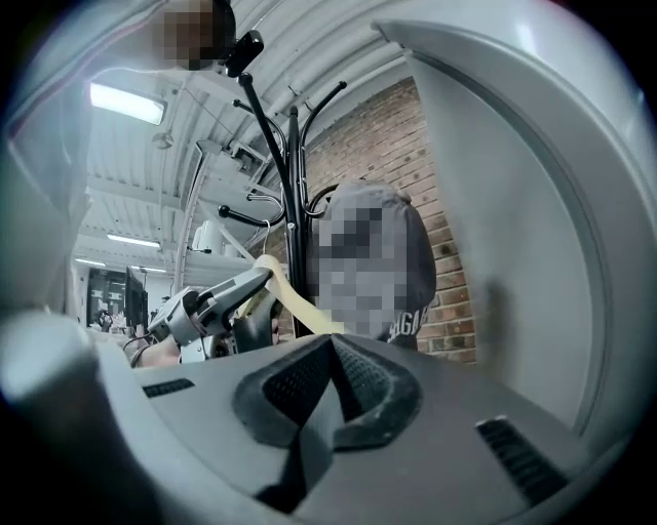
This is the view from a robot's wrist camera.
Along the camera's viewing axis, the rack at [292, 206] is 27 centimeters out.
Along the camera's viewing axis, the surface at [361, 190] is 14 centimeters out.
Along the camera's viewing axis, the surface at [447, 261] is 51 centimeters out.
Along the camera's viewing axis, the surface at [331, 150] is 100 centimeters out.
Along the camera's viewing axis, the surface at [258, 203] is 97 centimeters out.
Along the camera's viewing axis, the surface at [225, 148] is 131 centimeters out.
